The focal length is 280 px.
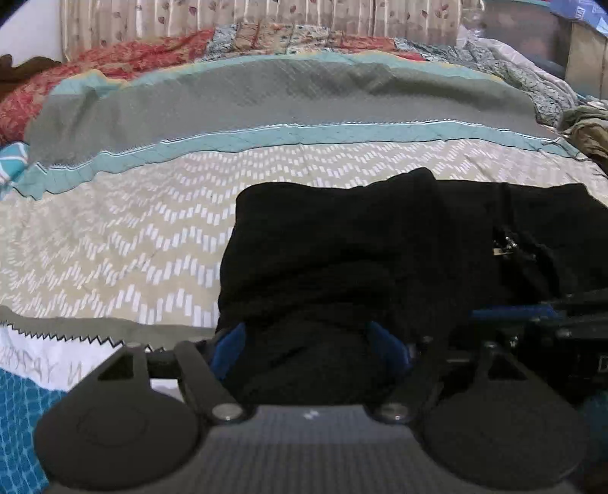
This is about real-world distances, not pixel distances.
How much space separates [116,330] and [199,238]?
94 mm

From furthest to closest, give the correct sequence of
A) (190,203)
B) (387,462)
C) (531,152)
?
(531,152), (190,203), (387,462)

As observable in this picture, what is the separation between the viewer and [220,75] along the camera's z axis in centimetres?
48.3

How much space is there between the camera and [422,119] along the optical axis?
0.433 metres

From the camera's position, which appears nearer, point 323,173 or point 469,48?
point 323,173

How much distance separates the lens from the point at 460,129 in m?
0.395

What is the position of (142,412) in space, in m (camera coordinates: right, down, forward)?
(-0.041, 0.037, 0.052)

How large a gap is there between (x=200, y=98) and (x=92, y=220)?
377 millimetres

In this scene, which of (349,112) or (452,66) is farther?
(452,66)

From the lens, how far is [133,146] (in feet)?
1.294

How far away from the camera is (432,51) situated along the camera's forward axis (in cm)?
85.5

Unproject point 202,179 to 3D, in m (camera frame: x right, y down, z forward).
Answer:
(-0.118, -0.086, 0.280)

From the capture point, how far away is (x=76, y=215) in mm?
242

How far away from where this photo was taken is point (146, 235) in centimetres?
20.6

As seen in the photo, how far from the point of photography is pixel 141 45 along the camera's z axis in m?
0.663

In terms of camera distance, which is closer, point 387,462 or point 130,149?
point 387,462

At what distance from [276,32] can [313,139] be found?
73.0 cm

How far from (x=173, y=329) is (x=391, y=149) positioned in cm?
32.5

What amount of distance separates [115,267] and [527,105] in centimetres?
93.7

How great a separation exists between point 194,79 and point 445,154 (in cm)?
51.7

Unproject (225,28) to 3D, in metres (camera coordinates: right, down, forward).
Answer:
(-0.307, -0.812, 0.714)

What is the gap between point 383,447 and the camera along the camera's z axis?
0.047m

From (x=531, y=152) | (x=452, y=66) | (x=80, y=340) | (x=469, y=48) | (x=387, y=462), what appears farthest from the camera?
(x=469, y=48)
